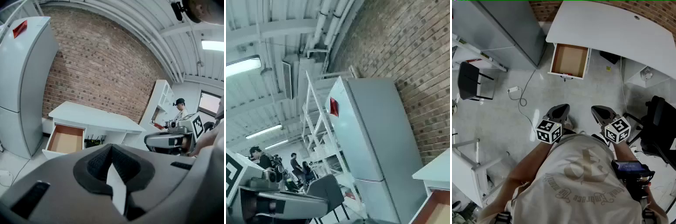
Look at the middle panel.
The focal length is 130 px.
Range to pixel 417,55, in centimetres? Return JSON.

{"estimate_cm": 101}

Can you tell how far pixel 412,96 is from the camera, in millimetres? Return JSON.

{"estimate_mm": 1131}

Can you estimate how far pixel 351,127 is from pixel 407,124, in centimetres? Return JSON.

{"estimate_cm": 53}

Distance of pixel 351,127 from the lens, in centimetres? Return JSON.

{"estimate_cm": 104}

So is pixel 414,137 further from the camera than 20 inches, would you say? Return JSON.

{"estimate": true}

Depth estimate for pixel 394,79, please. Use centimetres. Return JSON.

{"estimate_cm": 130}

